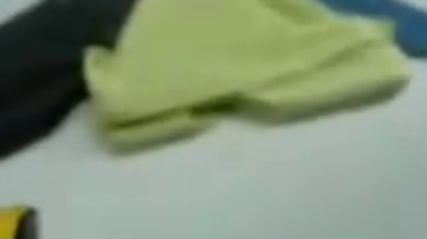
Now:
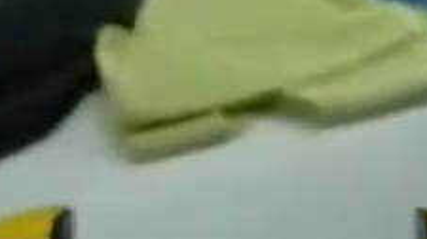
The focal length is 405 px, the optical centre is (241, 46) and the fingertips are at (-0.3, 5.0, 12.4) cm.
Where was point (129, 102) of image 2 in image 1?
[110, 106]
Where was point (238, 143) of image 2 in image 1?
[204, 138]
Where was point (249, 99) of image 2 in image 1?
[211, 101]
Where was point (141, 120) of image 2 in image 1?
[119, 120]
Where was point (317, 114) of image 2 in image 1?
[273, 113]
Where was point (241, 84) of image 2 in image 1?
[206, 89]
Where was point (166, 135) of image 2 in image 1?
[142, 132]
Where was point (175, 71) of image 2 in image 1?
[152, 81]
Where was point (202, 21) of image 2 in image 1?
[174, 40]
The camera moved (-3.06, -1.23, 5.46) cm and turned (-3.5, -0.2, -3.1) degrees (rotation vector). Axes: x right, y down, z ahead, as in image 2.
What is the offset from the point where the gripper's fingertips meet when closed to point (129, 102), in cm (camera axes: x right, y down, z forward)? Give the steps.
Match in image 1: (110, 106)
Lens distortion: small
Corrected for the turn = (110, 106) rotated by (3.5, 0.2, 3.1) degrees = (110, 74)
Shift in y = 74 − 102 = -28 px
Pixels from centre = 74 − 46 = 28 px
Depth = (focal length × move down − pixels from centre × move ahead) / shift = (405 × (-1.23) − 28 × 5.46) / (-28) = (-498.15 − 152.88) / (-28) = -651.03 / (-28) = 23.3 cm
Right of the camera ≈ -6.6 cm
Down from the camera ≈ 3.3 cm
From the fingertips = (right, down, depth) − fingertips = (-6.6, 3.3, 23.3) − (-0.3, 5.0, 12.4) = (-6.3, -1.7, 10.9) cm
Between the fingers? no
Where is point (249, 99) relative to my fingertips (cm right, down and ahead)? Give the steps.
Match in image 1: (211, 101)
Lens distortion: small
Corrected for the turn = (211, 101) rotated by (3.5, 0.2, 3.1) degrees = (210, 74)
Shift in x = 210 − 249 = -39 px
Pixels from centre = 210 − 241 = -31 px
Depth = (focal length × move right − pixels from centre × move ahead) / shift = (405 × (-3.06) − (-31) × 5.46) / (-39) = (-1239.3 − (-169.26)) / (-39) = -1070.04 / (-39) = 27.4 cm
Right of the camera = (x − centre x) × depth / focal length = (249 − 241) × 27.4 / 405 = 0.5 cm
Down from the camera = (y − centre y) × depth / focal length = (99 − 46) × 27.4 / 405 = 3.6 cm
From the fingertips = (right, down, depth) − fingertips = (0.5, 3.6, 27.4) − (-0.3, 5.0, 12.4) = (0.8, -1.4, 15.0) cm
Between the fingers? no
